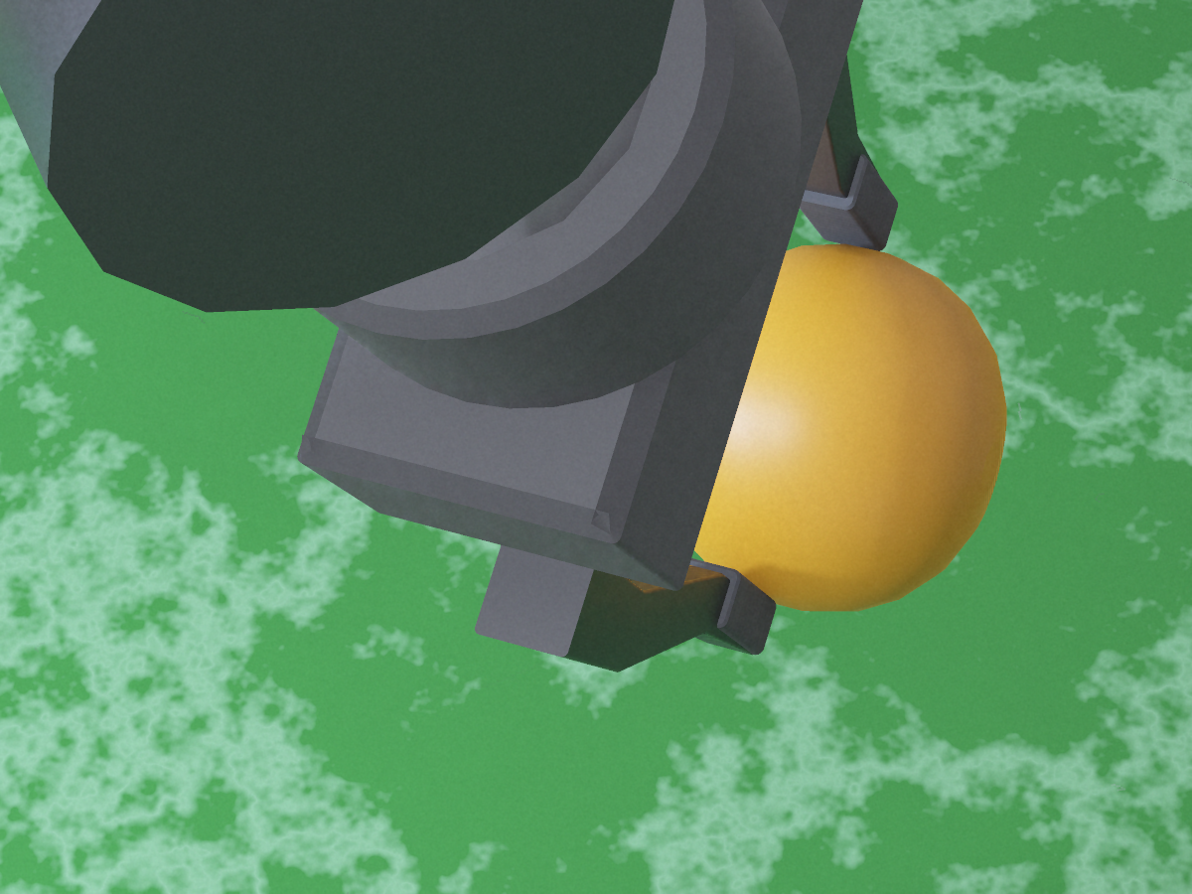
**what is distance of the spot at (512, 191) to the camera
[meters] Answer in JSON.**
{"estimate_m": 0.385}

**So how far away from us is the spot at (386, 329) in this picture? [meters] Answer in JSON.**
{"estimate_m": 0.443}

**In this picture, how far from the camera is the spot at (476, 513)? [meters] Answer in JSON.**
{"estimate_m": 0.482}

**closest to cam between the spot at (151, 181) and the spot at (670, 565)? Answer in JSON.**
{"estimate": "spot at (151, 181)"}

